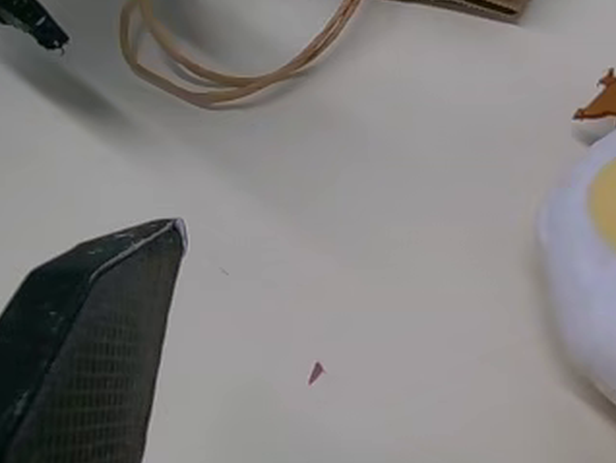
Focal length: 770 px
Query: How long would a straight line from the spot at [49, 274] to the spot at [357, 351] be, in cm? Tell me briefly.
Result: They're about 16.0 cm apart.
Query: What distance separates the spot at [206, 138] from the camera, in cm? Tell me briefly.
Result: Roughly 28.6 cm.
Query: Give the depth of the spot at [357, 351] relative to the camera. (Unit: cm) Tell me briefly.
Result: The depth is 23.0 cm.
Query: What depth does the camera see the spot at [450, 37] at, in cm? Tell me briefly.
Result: About 30.6 cm from the camera.
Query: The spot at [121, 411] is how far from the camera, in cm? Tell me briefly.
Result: 8.3 cm.
